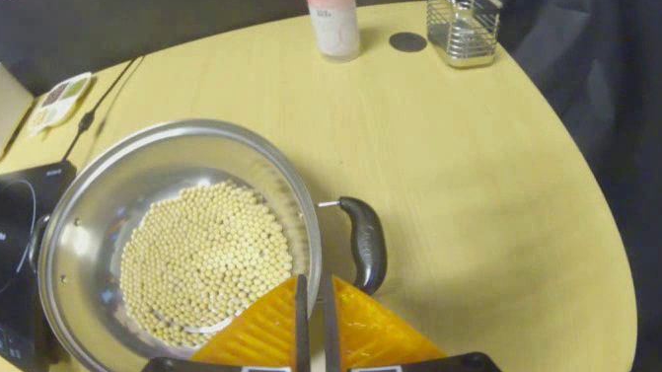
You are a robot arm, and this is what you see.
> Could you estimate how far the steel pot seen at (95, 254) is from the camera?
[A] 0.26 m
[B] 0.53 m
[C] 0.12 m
[A]
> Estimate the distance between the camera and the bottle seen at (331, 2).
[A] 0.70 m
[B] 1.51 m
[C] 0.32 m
[C]
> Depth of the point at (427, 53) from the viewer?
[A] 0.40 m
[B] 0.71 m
[A]
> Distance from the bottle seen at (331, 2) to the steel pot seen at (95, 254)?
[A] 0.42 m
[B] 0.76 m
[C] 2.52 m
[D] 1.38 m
[A]
